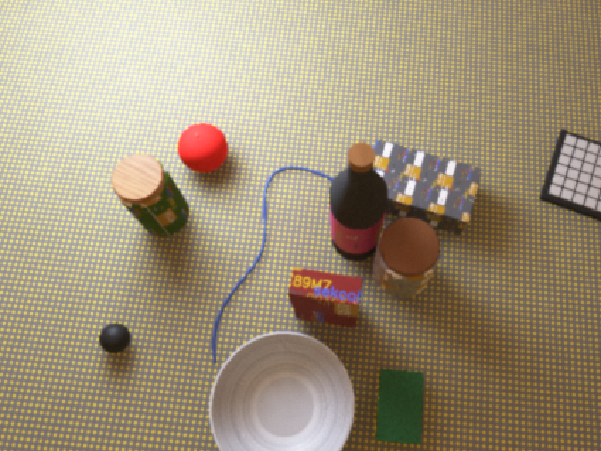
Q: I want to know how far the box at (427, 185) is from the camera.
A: 927 mm.
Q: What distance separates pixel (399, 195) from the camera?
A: 925 mm.
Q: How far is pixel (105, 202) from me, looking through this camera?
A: 1020 mm.
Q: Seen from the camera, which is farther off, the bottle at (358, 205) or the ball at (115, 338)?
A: The ball.
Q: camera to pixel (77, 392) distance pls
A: 925 mm.
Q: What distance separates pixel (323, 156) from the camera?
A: 1023 mm.
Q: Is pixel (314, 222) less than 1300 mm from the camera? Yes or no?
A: Yes.
